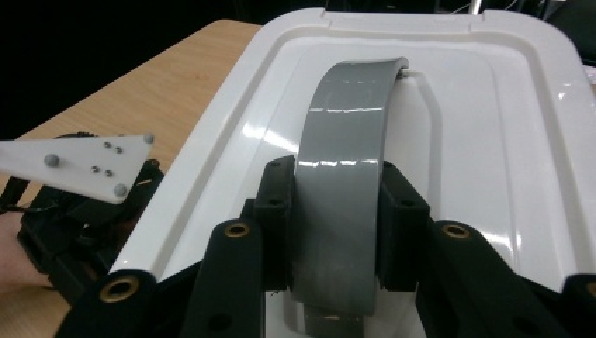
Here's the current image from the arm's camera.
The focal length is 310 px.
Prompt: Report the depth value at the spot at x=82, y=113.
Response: about 0.473 m

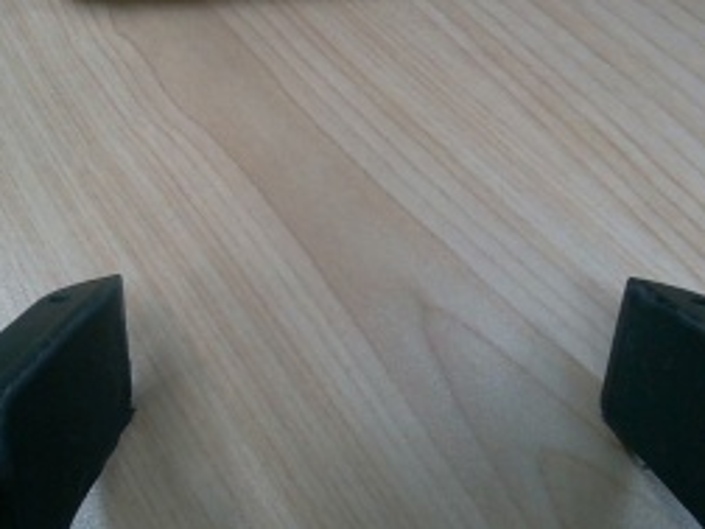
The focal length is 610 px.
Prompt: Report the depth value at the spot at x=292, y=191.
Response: about 0.121 m

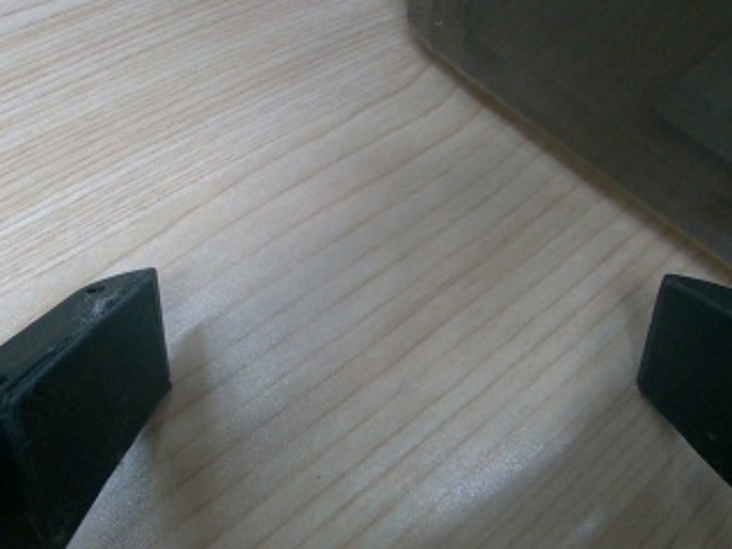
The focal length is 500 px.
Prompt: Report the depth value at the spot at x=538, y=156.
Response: about 0.120 m

